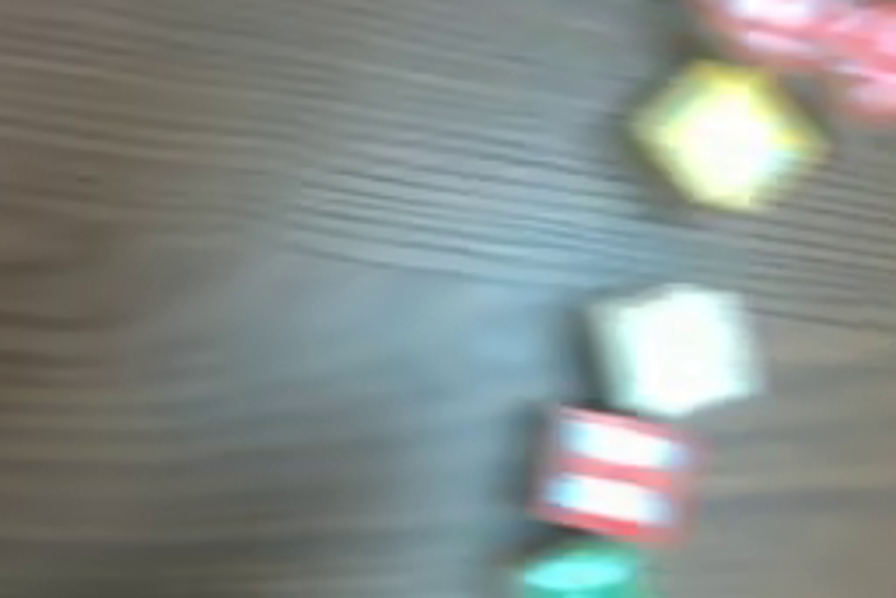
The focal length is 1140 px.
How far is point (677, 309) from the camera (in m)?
0.30
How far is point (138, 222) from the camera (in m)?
0.30
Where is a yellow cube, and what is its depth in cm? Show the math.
Pixel: (729, 141)
Edges: (676, 78), (777, 189)
Span in the image = √((777 - 676)² + (189 - 78)²) = 150 px
True span ≈ 4.0 cm
Distance from the camera = focal length · true span / span in the image = 1140 · 4.0 / 150 = 30.4 cm
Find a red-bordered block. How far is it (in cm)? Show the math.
Pixel: (614, 459)
Edges: (545, 462), (689, 491)
Span in the image = √((689 - 545)² + (491 - 462)²) = 147 px
True span ≈ 3.9 cm
Distance from the camera = focal length · true span / span in the image = 1140 · 3.9 / 147 = 30.2 cm
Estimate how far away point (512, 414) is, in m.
0.32
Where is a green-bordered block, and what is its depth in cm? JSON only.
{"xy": [582, 585], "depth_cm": 29.4}
